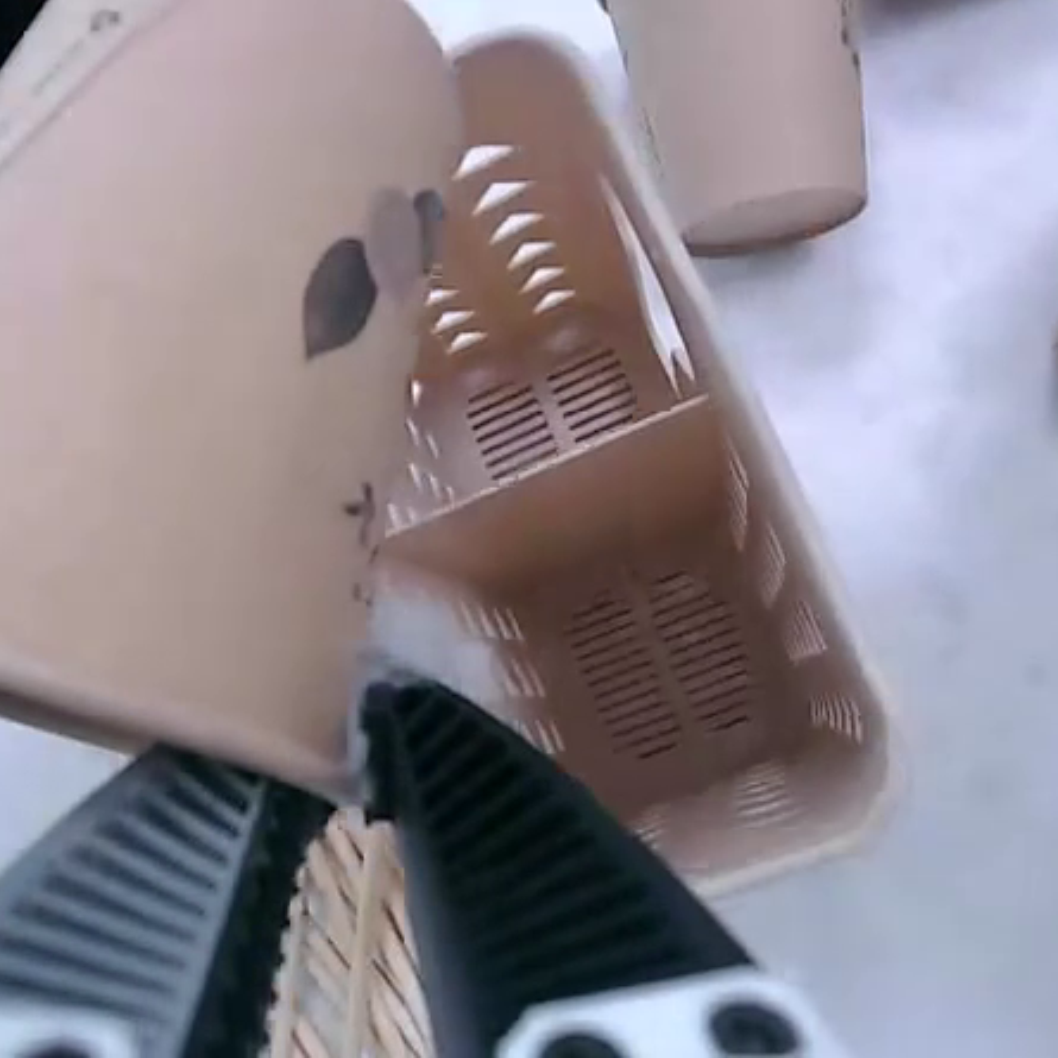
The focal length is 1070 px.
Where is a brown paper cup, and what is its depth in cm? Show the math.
Position in the image: (728, 10)
Edge pixels: (634, 94), (858, 59)
Apparent size = sqrt((858 - 634)^2 + (94 - 59)^2) = 227 px
Actual size ≈ 5.9 cm
Distance = focal length * actual size / apparent size = 1070 * 5.9 / 227 = 27.8 cm
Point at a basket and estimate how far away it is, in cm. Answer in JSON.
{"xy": [597, 509], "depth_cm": 27.0}
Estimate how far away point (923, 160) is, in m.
0.319
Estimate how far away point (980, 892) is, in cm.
27.9
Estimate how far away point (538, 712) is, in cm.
31.8
